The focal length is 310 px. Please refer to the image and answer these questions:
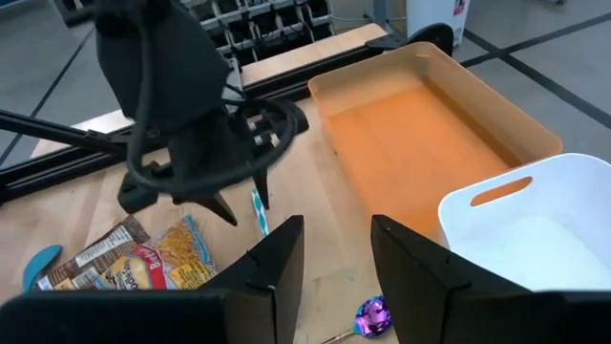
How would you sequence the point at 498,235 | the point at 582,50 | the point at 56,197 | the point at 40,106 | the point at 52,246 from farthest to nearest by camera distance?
the point at 40,106 > the point at 582,50 > the point at 56,197 > the point at 52,246 > the point at 498,235

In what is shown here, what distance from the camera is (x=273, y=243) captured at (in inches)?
3.13

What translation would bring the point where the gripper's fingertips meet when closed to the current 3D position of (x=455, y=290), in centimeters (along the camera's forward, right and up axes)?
(-5.2, 1.7, -0.3)

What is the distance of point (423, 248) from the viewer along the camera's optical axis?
0.250 feet

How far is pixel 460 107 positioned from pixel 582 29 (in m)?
2.26

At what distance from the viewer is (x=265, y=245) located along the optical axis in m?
0.08

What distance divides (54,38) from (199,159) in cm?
528.7

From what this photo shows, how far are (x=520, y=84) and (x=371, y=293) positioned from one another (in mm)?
1885

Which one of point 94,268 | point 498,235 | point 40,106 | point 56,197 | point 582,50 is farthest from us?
point 40,106

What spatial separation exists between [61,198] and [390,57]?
22.15 inches

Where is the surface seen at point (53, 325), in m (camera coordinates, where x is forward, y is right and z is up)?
(0.035, -0.029, -0.018)

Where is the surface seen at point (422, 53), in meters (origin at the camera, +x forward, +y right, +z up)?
(0.449, 0.170, 0.176)

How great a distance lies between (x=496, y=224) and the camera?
0.30 meters

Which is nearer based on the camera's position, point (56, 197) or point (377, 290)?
point (377, 290)

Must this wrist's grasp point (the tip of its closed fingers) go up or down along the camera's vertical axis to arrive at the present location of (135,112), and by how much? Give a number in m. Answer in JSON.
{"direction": "up", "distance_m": 0.052}

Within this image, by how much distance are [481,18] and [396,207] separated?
2522 mm

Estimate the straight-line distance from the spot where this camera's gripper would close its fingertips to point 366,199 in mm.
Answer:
259

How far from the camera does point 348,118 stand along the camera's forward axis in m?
0.46

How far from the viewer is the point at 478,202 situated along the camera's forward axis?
0.28 m

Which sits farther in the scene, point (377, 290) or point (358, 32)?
point (358, 32)

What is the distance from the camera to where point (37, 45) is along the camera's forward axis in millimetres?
3949

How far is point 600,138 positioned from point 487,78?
62.9 cm

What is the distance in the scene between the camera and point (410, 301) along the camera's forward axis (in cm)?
7.4

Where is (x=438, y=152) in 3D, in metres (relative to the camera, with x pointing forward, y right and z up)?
(0.384, 0.165, 0.027)

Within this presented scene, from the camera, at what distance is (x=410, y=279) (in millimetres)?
73

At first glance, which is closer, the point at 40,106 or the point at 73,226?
the point at 73,226

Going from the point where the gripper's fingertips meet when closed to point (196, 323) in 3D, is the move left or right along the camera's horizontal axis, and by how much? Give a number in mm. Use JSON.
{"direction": "left", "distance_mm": 23}
